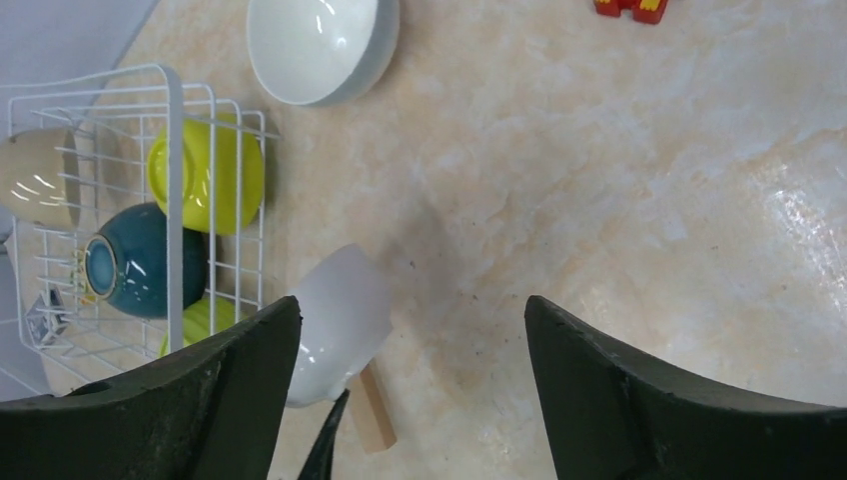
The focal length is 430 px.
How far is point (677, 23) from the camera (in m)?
0.239
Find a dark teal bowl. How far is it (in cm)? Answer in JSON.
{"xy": [125, 264], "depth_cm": 37.9}
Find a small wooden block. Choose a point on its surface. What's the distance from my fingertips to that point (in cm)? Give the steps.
Where the fingertips would meet: at (412, 302), depth ≈ 14.9 cm
Small wooden block: at (372, 420), depth ≈ 35.1 cm
Ahead = object depth − fingertip depth = 35.1 − 14.9 = 20.2 cm
Right of the fingertips ≈ -3.8 cm
Down from the fingertips ≈ 12.4 cm
Straight-line distance = √(ahead² + right² + down²) = √(20.2² + (-3.8)² + 12.4²) = 24.0 cm
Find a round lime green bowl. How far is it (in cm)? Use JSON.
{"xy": [195, 129], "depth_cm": 35.0}
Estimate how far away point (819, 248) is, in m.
0.216
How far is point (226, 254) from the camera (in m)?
0.448
